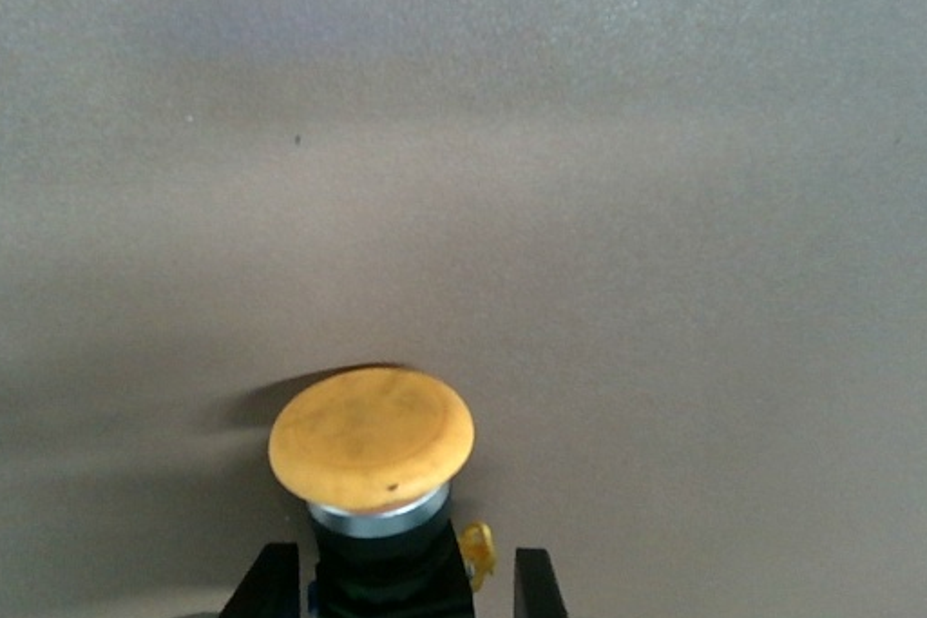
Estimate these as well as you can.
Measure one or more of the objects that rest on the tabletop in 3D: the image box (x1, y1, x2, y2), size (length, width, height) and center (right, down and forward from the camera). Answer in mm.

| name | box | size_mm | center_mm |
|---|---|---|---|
| yellow push button switch | [268, 368, 474, 513] | [38, 15, 29] | [-18, 23, 137] |

